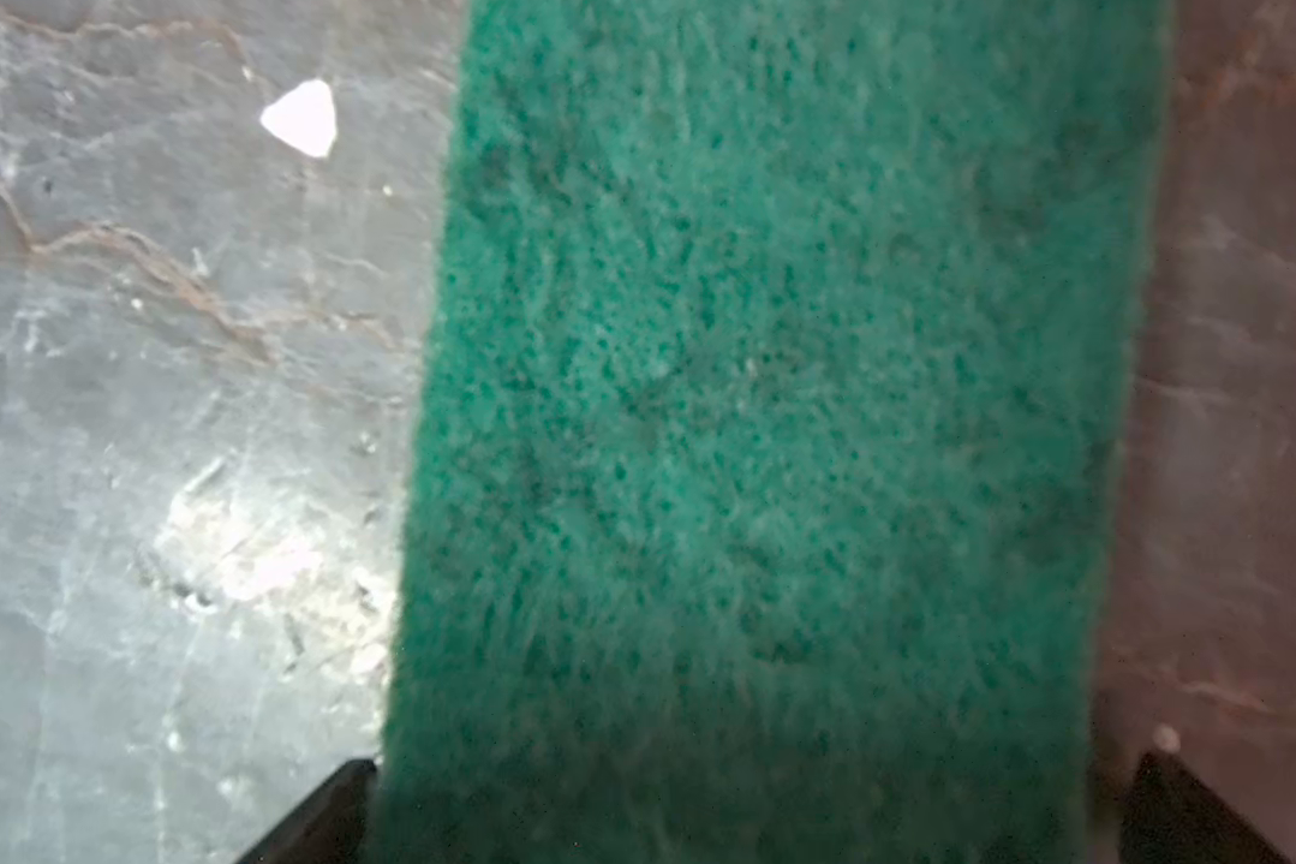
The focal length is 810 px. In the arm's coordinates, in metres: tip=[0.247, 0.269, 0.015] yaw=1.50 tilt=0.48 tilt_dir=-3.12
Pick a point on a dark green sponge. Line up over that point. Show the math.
Dark green sponge: at (794, 254)
Spot straight below the gripper: (737, 791)
Offset right in the image ~ 0.007 m
Offset up in the image ~ 0.059 m
Image right, in the arm's axes = (cos(yaw), sin(yaw)) = (cos(1.50), sin(1.50)) = (0.071, 0.997)
Image up, in the arm's axes = (-sin(yaw), cos(yaw)) = (-0.997, 0.071)
Move = offset right * image right + offset up * image up = 0.007 * (0.071, 0.997) + 0.059 * (-0.997, 0.071) = (-0.058, 0.011) m
Goal = tip + move = (0.247, 0.269) + (-0.058, 0.011) = (0.189, 0.280) m
Distance to move = sqrt((-0.058)**2 + 0.011**2) = 0.059 m
Lined up already (within 0.02 m)? 0.059 >= 0.02, so no
